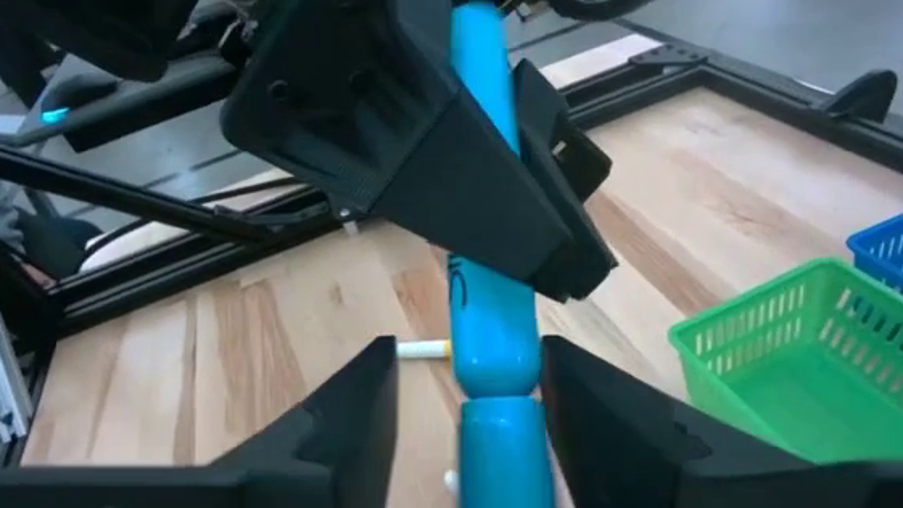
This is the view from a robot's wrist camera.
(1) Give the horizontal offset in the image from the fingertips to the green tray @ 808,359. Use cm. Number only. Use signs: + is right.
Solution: 22.4
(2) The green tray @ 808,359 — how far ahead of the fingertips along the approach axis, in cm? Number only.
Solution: 17.5
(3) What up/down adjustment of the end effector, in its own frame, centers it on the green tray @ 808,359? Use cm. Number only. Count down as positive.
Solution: 10.8
